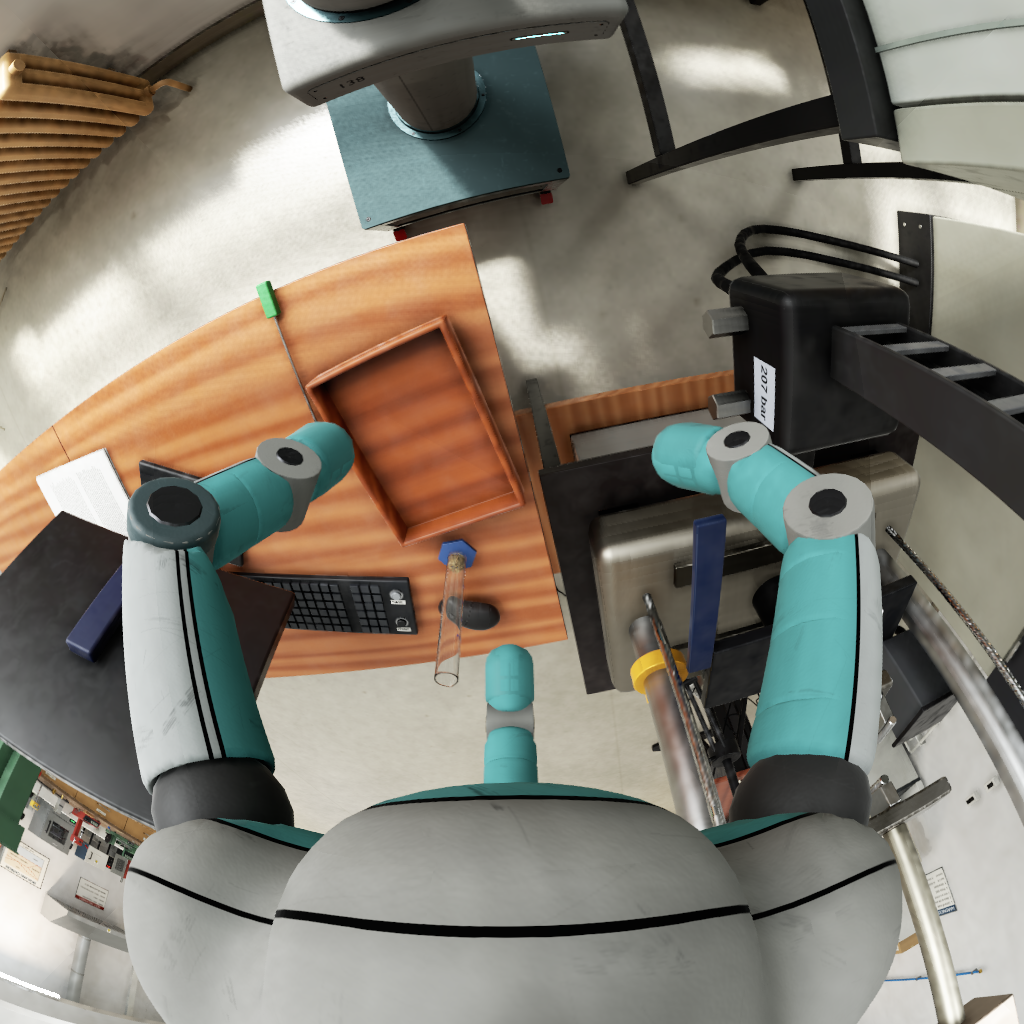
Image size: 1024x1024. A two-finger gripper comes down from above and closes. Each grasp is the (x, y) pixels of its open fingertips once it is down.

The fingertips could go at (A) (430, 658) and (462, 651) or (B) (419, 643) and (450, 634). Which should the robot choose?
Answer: A

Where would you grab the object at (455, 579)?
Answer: [[428, 656], [467, 660]]

